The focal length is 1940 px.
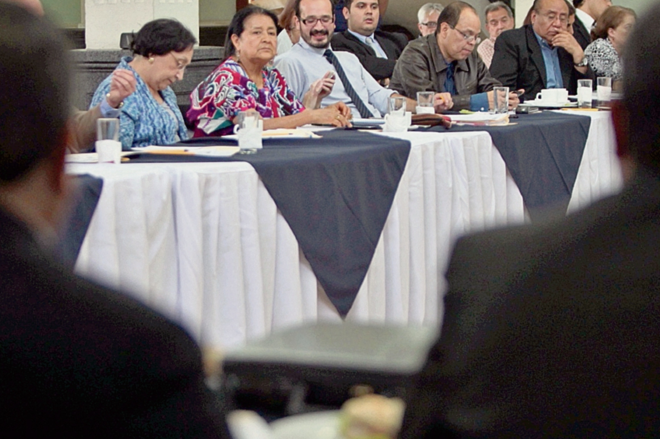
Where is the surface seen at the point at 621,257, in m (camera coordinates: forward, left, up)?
(1.33, -0.20, -0.03)

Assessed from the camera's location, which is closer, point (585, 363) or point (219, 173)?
point (585, 363)

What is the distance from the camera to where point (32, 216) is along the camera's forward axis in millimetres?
1364

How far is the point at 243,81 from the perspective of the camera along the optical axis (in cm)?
727

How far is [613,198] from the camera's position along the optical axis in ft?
4.54

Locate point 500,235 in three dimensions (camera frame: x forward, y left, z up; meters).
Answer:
(1.44, -0.13, -0.01)

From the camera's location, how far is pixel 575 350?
1.34 meters

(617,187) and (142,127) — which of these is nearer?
(617,187)

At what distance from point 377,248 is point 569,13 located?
6.81 m

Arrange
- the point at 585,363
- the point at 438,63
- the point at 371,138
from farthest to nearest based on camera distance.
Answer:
the point at 438,63, the point at 371,138, the point at 585,363

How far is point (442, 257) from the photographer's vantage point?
21.0 feet

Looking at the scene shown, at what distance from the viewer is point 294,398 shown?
1627mm

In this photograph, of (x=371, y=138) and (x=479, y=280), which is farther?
(x=371, y=138)

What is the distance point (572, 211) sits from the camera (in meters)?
1.43

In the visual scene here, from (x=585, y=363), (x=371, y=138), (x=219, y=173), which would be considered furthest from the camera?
(x=371, y=138)

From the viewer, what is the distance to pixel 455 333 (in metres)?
1.42

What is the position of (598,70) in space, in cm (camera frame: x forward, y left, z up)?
(1201, -167, 92)

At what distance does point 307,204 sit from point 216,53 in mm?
10393

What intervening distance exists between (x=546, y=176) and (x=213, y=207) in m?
3.48

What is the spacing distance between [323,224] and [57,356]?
13.2ft

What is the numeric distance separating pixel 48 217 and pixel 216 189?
325cm

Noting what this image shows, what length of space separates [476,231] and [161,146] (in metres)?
4.66

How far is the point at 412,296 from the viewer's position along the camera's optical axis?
6.17 metres
